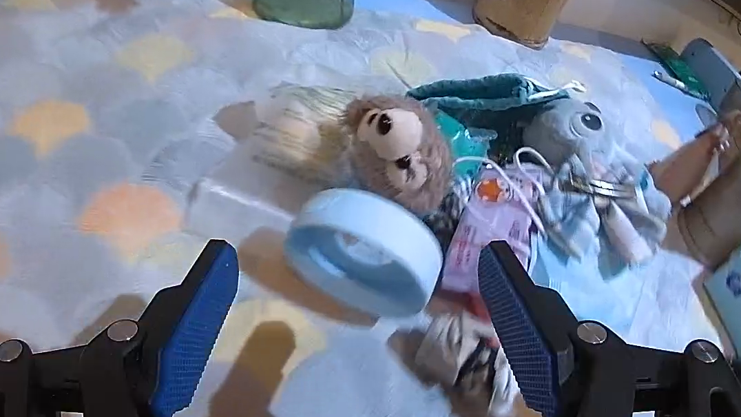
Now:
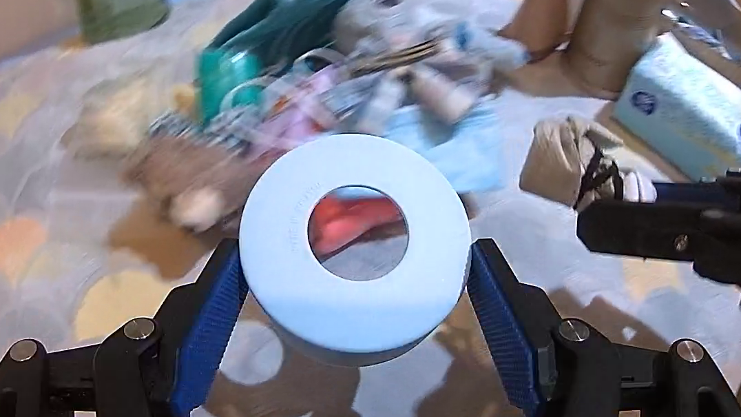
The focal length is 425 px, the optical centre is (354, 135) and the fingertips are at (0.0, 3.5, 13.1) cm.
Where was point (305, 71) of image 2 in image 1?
[518, 165]
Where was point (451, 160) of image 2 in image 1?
[609, 296]
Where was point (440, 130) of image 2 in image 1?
[611, 267]
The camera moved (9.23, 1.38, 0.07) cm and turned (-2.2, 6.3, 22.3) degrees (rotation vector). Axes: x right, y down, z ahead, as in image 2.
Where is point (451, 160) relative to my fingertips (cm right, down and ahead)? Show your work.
Same point in image 1: (609, 296)
Lens distortion: too large to triangulate
Estimated depth ≈ 20.6 cm
Right of the camera = (x − centre x) × depth ÷ focal length = (451 − 354) × 20.6 ÷ 425 = 4.7 cm
Down from the camera = (y − centre y) × depth ÷ focal length = (160 − 135) × 20.6 ÷ 425 = 1.2 cm
Offset = (right, down, depth) − fingertips = (4.7, 1.2, 20.6) − (0.0, 3.5, 13.1) = (4.7, -2.3, 7.5) cm
Would the fingertips close on that exact spot? no
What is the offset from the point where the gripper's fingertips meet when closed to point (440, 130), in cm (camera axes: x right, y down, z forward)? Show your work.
Same point in image 1: (611, 267)
Lens distortion: too large to triangulate
Estimated depth ≈ 21.2 cm
Right of the camera = (x − centre x) × depth ÷ focal length = (440 − 354) × 21.2 ÷ 425 = 4.3 cm
Down from the camera = (y − centre y) × depth ÷ focal length = (130 − 135) × 21.2 ÷ 425 = -0.2 cm
Offset = (right, down, depth) − fingertips = (4.3, -0.2, 21.2) − (0.0, 3.5, 13.1) = (4.3, -3.7, 8.1) cm
Would the fingertips close on that exact spot? no
